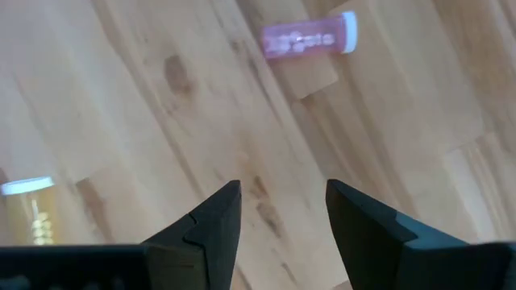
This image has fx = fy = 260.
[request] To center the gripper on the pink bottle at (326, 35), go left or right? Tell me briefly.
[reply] Right, that's it.
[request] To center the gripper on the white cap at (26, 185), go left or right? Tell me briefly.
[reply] Left, that's it.
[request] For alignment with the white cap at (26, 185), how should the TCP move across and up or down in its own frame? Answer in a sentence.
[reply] Move the gripper 6.9 inches to the left and 1.3 inches down.
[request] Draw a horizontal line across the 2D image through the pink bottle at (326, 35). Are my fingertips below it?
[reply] Yes.
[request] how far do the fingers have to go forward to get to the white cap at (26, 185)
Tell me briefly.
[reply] Roughly 2.4 inches ahead of the tips.
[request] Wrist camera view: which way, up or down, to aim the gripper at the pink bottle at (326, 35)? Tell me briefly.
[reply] I'd say up.
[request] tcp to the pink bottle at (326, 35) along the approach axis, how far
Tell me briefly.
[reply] The pink bottle at (326, 35): 4.4 inches.
